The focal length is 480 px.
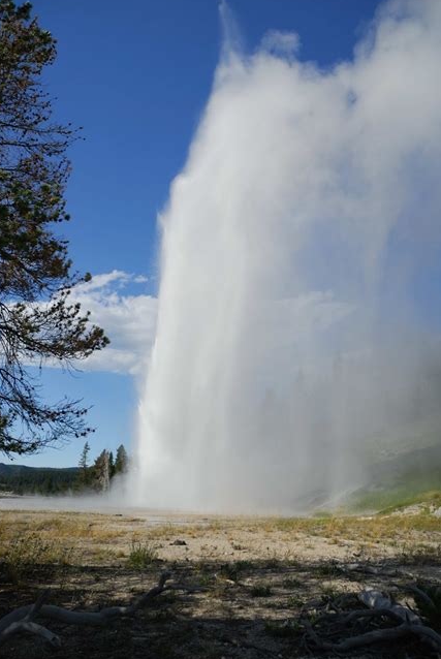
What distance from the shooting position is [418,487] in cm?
4666

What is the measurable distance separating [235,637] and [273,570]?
540 cm

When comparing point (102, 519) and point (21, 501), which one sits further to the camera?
point (21, 501)

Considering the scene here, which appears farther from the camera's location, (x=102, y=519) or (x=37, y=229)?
(x=102, y=519)

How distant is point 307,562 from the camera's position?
1272 centimetres

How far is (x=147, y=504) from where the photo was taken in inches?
2075

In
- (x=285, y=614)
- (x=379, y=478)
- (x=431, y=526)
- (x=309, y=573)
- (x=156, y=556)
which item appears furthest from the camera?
(x=379, y=478)

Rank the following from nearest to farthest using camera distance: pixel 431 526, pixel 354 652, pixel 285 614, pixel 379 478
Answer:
pixel 354 652, pixel 285 614, pixel 431 526, pixel 379 478

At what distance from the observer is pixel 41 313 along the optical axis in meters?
10.0

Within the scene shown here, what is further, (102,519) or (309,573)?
(102,519)

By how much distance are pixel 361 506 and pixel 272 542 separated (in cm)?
3177

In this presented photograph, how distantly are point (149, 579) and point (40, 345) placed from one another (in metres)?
5.37

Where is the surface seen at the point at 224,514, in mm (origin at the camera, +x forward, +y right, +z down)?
(40190, 335, 15566)

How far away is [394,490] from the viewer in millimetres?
49000

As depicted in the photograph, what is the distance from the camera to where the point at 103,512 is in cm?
3789

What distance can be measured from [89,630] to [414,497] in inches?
1572

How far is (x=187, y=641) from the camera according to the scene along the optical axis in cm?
615

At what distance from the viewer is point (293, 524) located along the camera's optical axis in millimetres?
26847

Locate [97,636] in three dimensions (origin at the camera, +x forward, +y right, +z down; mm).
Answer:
(6313, -1635, 4082)

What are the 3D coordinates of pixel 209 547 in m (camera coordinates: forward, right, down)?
(15.72, -0.38, 7.18)

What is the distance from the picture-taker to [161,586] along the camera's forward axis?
597 cm

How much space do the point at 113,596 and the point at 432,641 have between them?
5396 mm

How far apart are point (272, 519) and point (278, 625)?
30.0 m
